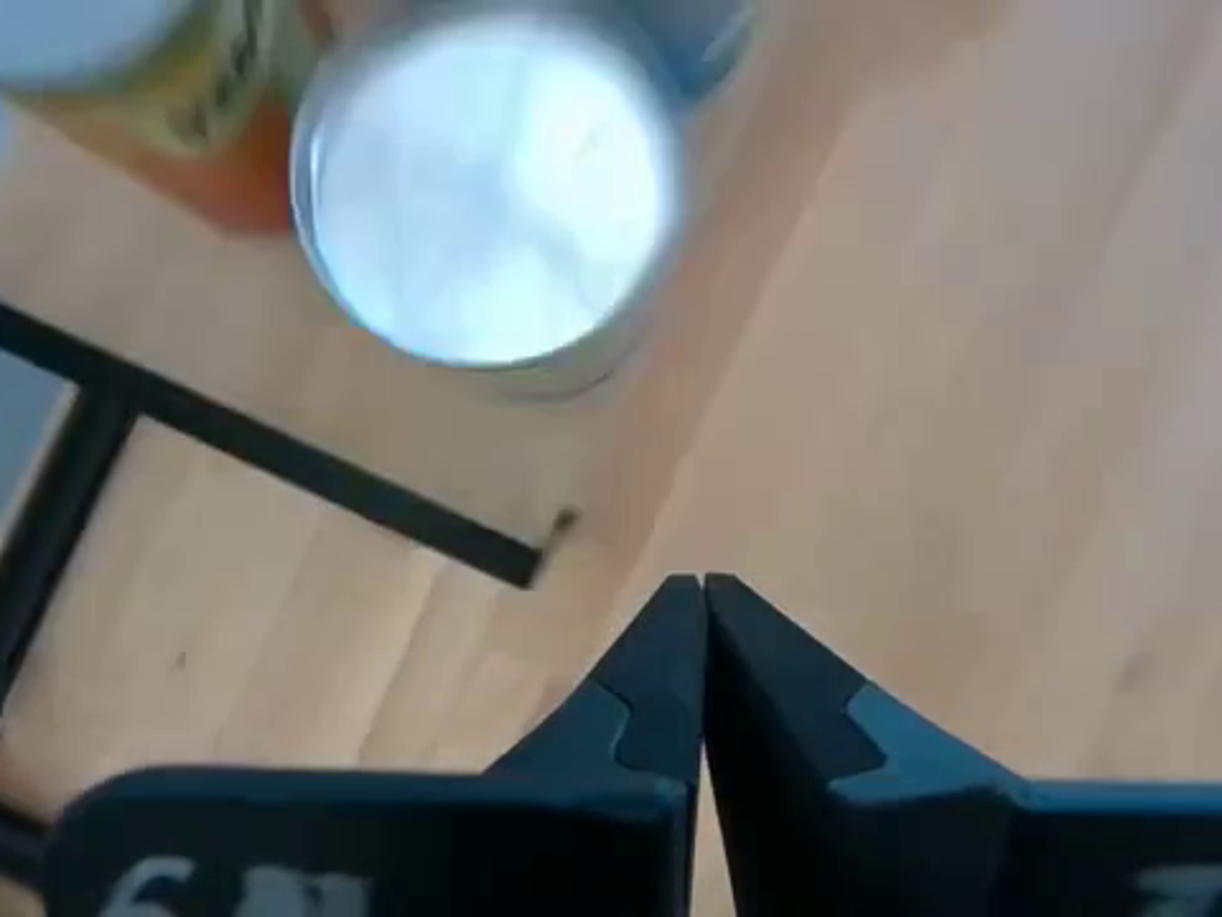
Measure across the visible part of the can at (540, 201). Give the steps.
Actual span ≈ 6.8 cm
Opposite edges: (300, 110), (672, 251)
Apparent span = sqrt((672 - 300)^2 + (251 - 110)^2) = 398 px
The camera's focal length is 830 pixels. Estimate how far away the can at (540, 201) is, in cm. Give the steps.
Distance from the camera = focal length * actual span / apparent span = 830 * 6.8 / 398 = 14.2 cm
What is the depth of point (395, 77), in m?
0.139
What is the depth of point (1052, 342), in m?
0.391
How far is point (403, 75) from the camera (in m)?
0.139
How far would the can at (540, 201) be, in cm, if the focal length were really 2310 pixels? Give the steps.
Distance from the camera = focal length * actual span / apparent span = 2310 * 6.8 / 398 = 39.5 cm
